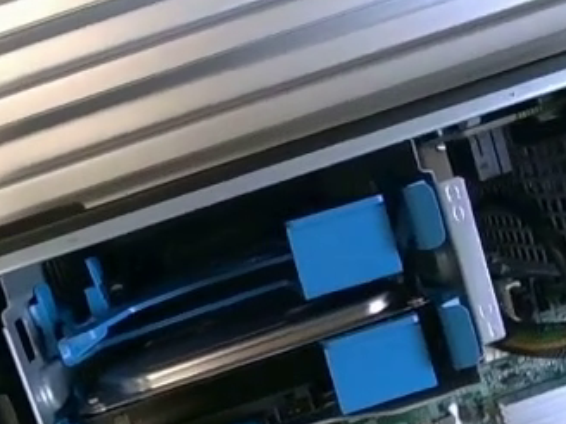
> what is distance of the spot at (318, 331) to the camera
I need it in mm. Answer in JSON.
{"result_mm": 181}
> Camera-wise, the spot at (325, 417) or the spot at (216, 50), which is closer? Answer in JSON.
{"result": "spot at (325, 417)"}
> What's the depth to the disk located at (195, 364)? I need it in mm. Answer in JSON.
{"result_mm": 180}
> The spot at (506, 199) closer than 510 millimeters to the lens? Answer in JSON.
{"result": true}
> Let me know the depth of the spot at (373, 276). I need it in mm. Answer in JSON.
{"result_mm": 178}
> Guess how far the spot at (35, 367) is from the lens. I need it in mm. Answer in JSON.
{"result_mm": 175}
